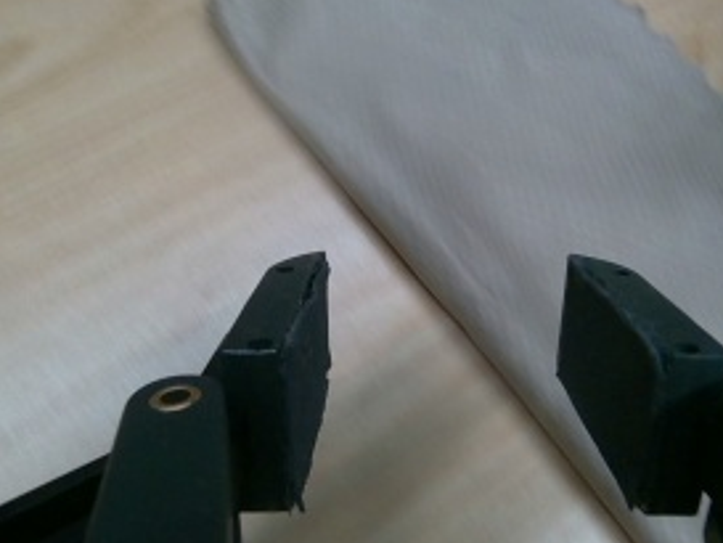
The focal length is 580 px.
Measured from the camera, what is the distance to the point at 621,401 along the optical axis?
74 millimetres

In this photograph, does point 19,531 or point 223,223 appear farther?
point 223,223

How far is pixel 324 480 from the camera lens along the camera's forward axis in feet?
0.38

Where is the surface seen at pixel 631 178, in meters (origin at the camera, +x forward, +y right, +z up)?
(0.159, 0.077, 0.026)

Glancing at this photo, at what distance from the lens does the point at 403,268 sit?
14.0cm

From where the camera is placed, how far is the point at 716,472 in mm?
66

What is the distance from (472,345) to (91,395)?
0.270ft

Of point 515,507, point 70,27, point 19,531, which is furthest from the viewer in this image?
point 70,27

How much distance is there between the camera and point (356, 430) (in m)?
0.12

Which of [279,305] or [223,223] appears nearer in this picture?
[279,305]

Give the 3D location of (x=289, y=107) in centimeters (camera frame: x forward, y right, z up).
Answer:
(15.8, -1.9, 4.5)

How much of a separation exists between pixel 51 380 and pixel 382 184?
0.287ft

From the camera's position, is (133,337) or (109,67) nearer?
(133,337)

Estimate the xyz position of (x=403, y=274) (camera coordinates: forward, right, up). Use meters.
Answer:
(0.139, 0.010, -0.001)

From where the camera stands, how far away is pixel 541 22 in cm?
18.4

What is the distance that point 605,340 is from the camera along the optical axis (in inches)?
3.08

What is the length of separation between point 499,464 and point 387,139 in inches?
3.45

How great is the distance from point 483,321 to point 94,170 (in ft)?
0.33

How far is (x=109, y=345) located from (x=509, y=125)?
118mm

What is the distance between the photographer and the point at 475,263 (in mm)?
142

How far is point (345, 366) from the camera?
0.419ft

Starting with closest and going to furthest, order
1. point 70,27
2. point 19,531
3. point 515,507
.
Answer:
1. point 19,531
2. point 515,507
3. point 70,27

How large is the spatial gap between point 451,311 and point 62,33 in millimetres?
131
